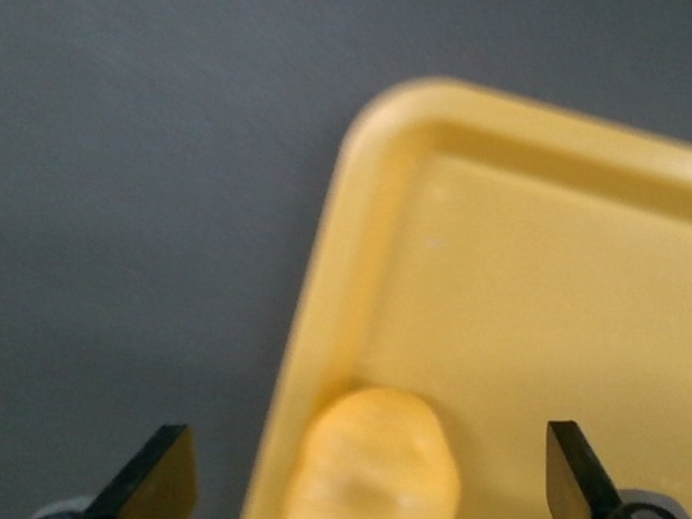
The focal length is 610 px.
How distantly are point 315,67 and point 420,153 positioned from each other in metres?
0.06

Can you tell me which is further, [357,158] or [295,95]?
[295,95]

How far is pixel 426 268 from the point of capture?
258mm

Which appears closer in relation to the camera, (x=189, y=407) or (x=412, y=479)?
(x=412, y=479)

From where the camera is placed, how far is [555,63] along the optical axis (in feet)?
0.81

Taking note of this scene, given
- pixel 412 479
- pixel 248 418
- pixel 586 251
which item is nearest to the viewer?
pixel 412 479

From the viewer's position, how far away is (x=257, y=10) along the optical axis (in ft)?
0.87

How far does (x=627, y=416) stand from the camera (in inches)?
9.79

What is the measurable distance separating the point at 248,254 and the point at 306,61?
8.8 cm

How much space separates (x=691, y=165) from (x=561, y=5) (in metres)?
0.09

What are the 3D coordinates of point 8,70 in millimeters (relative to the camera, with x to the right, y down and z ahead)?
(-150, -85, 282)

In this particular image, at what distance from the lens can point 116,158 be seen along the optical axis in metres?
0.28

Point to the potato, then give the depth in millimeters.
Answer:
(370, 501), 216 millimeters

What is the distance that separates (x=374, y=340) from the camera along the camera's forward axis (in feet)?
0.86

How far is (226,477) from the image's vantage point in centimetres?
27.9

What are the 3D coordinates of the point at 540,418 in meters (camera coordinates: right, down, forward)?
(0.083, 0.068, 0.254)

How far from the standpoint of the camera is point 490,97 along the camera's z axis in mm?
224

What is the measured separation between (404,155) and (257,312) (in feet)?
0.31
